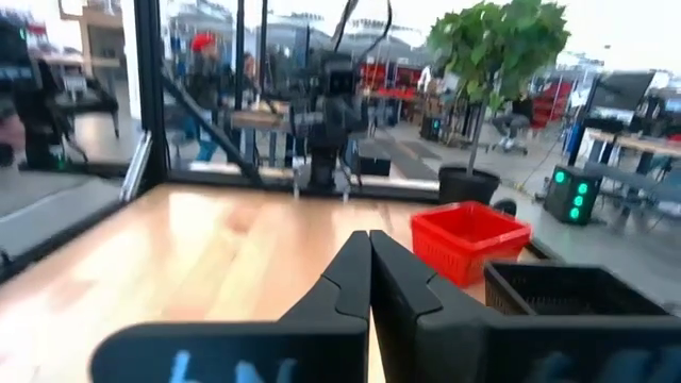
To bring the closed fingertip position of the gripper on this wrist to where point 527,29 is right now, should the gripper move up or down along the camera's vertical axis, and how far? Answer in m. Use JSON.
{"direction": "up", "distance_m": 0.330}

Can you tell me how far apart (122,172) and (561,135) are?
481.4cm

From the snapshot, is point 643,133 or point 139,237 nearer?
point 139,237

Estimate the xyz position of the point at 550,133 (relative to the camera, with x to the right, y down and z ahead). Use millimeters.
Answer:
(2662, -734, 4332)

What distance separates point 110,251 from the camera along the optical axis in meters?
0.469

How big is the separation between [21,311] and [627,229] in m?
4.192

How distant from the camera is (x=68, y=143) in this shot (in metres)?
0.745

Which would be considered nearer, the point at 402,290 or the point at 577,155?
the point at 402,290

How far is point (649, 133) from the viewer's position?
128.30 inches

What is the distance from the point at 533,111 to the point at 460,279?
15.330ft

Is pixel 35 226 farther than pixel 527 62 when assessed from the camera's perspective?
No

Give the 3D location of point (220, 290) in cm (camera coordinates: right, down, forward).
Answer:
(-14.1, 11.8, 41.1)

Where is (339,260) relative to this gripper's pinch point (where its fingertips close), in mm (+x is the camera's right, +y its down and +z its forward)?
(-10, -2, -26)

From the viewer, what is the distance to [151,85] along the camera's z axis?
0.701 metres

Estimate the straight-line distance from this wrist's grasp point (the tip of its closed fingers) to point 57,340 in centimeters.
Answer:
35.8

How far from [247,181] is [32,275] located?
1.423 feet

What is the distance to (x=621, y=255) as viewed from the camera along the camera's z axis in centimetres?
265.1

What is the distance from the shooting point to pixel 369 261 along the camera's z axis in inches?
3.28

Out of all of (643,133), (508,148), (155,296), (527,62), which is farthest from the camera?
(508,148)

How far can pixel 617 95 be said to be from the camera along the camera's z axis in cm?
333.9

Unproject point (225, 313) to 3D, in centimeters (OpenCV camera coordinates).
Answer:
(-12.4, 13.2, 37.5)

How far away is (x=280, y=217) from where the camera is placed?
0.644 meters

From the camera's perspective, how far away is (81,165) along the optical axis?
2.557 feet

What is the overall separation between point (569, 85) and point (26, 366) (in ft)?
16.626

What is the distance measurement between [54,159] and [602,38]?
469.2cm

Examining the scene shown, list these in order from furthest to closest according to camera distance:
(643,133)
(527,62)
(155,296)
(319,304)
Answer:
(643,133) > (527,62) > (155,296) > (319,304)

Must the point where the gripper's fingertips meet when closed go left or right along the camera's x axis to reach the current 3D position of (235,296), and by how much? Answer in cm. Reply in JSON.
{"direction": "left", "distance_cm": 13.2}
